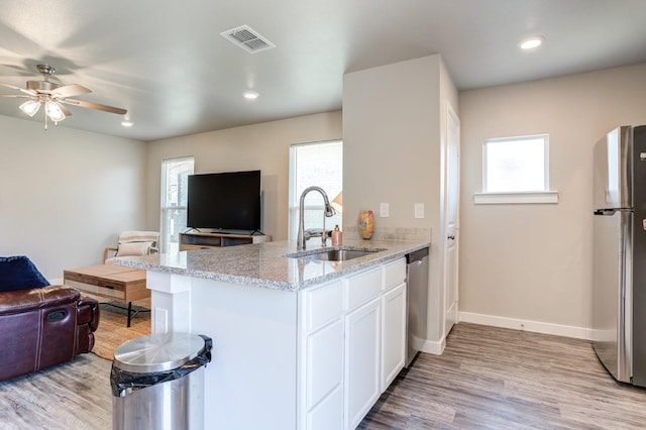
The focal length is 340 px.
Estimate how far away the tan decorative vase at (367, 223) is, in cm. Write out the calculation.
Opposite edges: (367, 210), (366, 240)
Physical size ≈ 26.3 cm
Apparent size = √((367 − 366)² + (240 − 210)²) = 30 px
Depth = focal length × physical size / apparent size = 340 × 26.3 / 30 = 298.1 cm
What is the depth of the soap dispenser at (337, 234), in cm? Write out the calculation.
Opposite edges: (337, 224), (337, 246)
Physical size ≈ 16.9 cm
Apparent size = 246 − 224 = 22 px
Depth = focal length × physical size / apparent size = 340 × 16.9 / 22 = 261.2 cm
